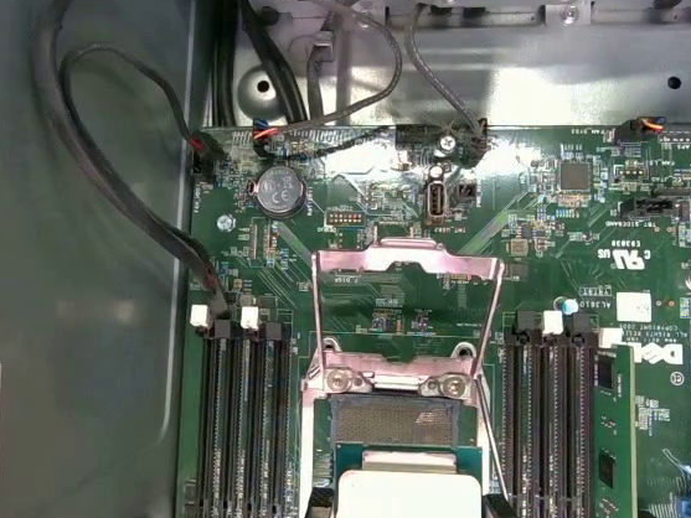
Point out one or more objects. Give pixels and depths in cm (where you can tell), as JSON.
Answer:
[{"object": "square cpu socket", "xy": [401, 423]}, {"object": "cpu cover", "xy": [407, 254]}, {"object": "green motherboard", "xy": [581, 260], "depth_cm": 20.6}]

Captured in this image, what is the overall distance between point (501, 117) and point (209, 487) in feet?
0.650

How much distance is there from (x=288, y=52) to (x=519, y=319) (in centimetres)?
15.2

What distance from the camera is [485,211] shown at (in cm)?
20.6

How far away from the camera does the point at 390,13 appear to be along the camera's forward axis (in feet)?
0.737

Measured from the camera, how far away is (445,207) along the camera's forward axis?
8.09 inches

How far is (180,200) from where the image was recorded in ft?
0.674

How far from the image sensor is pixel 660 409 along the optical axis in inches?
8.04

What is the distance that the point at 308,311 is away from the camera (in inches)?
8.00

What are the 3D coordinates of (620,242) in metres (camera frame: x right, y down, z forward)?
(0.115, -0.007, 0.207)

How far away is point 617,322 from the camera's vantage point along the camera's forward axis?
0.675ft

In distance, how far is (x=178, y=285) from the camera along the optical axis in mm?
207

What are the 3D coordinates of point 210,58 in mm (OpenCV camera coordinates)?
(-61, -90, 219)

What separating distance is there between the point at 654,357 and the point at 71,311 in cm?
22.1

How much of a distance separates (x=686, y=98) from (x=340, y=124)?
5.86 inches
